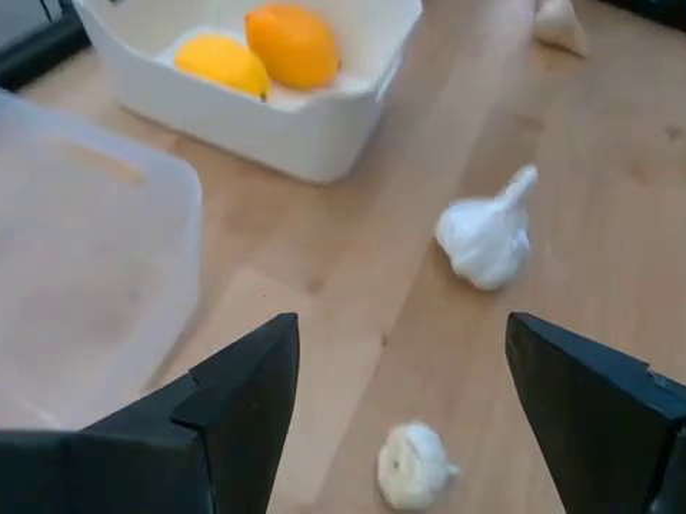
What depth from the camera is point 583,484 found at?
0.253 ft

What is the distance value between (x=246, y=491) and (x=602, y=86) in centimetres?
49.8

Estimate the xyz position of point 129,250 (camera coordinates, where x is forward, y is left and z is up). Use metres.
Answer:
(0.270, 0.122, 0.004)

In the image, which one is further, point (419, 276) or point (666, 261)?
point (666, 261)

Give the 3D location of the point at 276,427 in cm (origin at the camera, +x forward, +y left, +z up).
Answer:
(8.9, 1.3, -3.3)

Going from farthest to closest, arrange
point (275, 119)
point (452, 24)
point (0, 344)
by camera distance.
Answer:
point (452, 24) > point (275, 119) > point (0, 344)

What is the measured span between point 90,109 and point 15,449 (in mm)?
350

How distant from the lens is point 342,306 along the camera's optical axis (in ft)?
0.878

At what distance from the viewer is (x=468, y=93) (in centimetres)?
40.2

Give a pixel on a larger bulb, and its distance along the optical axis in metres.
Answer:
(486,237), 0.262 metres

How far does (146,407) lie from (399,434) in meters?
0.164

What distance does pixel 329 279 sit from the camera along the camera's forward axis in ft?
0.908

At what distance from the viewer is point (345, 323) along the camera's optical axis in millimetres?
261

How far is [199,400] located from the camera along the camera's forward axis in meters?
0.067

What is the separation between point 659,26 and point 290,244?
0.548m

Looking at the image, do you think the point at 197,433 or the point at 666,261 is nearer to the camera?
the point at 197,433

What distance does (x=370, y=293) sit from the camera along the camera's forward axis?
0.275 meters

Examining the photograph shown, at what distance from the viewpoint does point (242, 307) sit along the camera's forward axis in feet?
0.850
